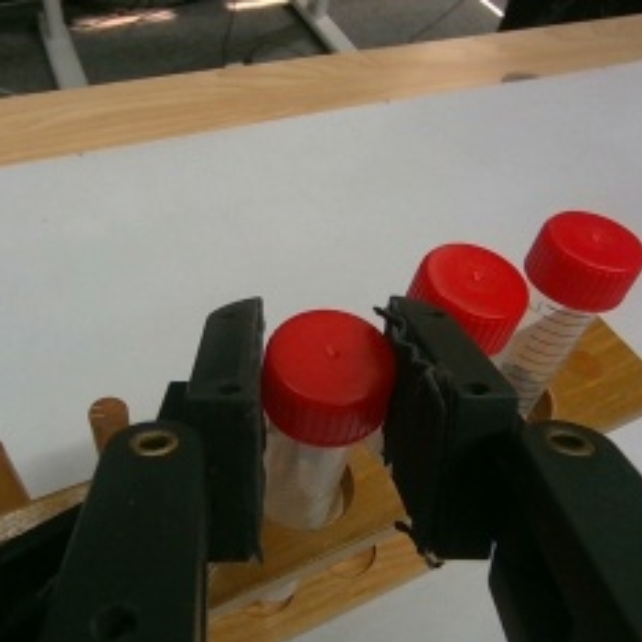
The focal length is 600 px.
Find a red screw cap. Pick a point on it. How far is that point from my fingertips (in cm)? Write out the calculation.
Where the fingertips would meet: at (319, 370), depth ≈ 11.4 cm
Red screw cap: at (585, 256), depth ≈ 11.7 cm
Forward = object depth - fingertip depth = 11.7 - 11.4 = 0.3 cm
Right of the fingertips ≈ 5.3 cm
Down from the fingertips ≈ -2.2 cm
Total distance = sqrt(forward^2 + right^2 + down^2) = sqrt(0.3^2 + 5.3^2 + (-2.2)^2) = 5.7 cm
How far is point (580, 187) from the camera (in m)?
0.356
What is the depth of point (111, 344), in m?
0.249
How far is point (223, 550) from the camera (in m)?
0.081
